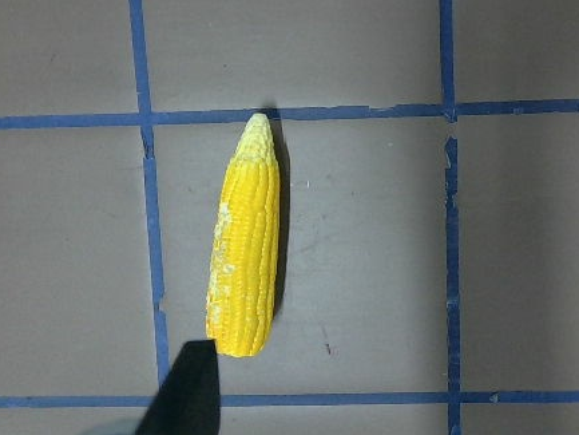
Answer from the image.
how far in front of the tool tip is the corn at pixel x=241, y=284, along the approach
Approximately 0.287 metres
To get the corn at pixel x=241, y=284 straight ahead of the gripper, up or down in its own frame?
Down
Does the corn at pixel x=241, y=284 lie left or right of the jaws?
Left
